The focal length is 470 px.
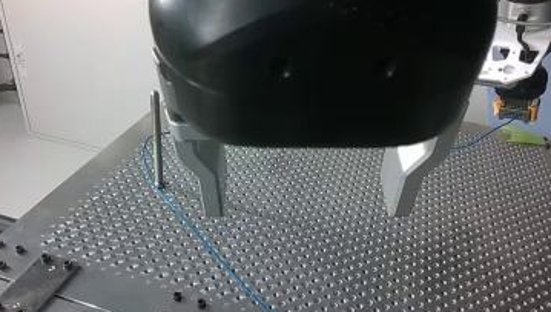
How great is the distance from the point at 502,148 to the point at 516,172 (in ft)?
0.305

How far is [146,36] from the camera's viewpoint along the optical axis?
165.0 cm

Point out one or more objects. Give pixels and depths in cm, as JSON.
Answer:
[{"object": "upright post", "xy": [155, 137], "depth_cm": 67.3}]

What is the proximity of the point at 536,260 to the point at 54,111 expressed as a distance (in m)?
1.841

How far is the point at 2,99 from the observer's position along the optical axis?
2.288 m

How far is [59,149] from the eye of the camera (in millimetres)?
1970

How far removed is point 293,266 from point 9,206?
141.2cm

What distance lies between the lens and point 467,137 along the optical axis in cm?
97.0

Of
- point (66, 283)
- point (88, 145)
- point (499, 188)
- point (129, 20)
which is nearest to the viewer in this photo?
point (66, 283)

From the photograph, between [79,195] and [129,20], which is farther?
[129,20]

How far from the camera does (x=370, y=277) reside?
59.8cm

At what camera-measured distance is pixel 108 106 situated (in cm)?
185.2

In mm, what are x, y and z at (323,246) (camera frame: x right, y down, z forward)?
(66, 125, 639)

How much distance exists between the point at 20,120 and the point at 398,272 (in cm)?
204.3

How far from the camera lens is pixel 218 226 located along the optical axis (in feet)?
2.142

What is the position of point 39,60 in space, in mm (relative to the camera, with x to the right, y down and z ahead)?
(-917, -368, 1835)

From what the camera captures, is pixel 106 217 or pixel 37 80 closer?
pixel 106 217

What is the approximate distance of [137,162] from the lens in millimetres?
768
